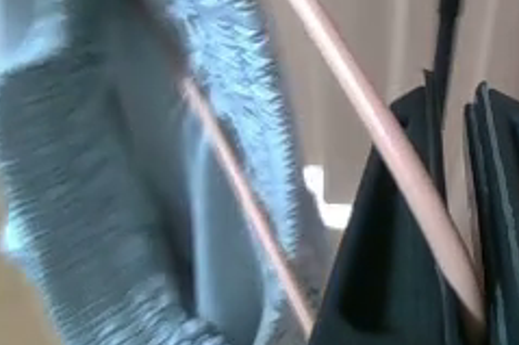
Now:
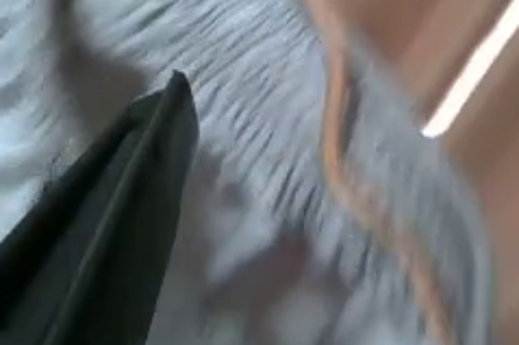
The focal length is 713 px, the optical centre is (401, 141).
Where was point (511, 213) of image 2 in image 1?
out of view
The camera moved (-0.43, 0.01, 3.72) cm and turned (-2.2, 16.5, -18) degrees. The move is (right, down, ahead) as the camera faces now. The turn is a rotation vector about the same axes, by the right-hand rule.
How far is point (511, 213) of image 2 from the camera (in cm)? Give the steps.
In image 1: out of view, so can't triangulate
Estimated depth ≈ 80.2 cm
